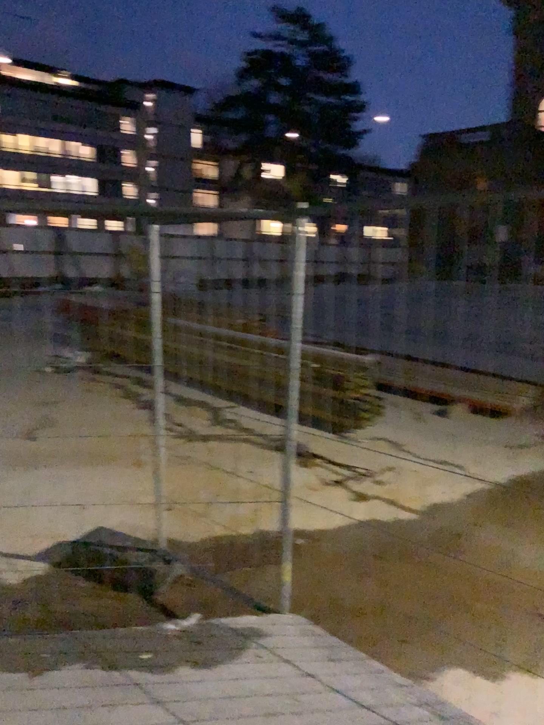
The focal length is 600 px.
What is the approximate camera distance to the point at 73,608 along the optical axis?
280 cm

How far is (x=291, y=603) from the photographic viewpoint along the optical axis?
313 cm

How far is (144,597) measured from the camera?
120 inches

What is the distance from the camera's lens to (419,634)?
2.85 meters

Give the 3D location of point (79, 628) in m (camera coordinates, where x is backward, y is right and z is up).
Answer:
(-2.60, -0.83, -1.18)

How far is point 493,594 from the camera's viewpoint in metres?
3.22

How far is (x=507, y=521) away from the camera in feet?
13.5

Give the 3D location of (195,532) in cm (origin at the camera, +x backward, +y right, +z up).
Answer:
(-384, -48, -114)

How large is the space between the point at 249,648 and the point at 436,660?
901 millimetres

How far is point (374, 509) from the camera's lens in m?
4.23

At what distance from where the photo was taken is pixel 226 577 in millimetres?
3340

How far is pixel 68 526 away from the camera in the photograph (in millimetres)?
3836

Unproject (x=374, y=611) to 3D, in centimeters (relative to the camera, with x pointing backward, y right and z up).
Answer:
(-303, 52, -129)

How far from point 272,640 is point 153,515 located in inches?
68.4

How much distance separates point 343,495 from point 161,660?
230 centimetres
